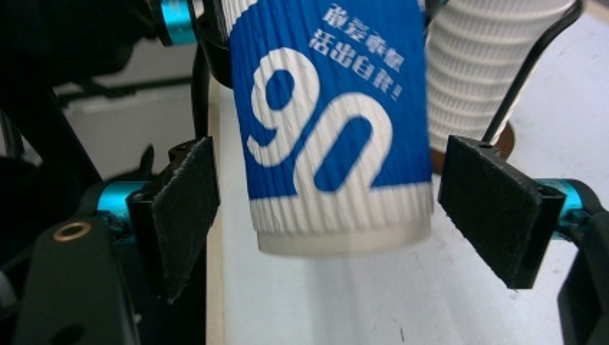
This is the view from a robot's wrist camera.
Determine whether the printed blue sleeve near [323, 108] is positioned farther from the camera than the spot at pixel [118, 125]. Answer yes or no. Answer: No.
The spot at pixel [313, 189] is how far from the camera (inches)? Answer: 3.8 inches.
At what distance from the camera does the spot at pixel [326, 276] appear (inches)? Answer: 8.7 inches.
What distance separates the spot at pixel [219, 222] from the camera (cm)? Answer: 25.5 centimeters.
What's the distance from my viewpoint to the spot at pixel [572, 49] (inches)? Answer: 14.8 inches.
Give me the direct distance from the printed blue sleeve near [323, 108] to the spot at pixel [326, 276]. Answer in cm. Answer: 15.8 centimeters.
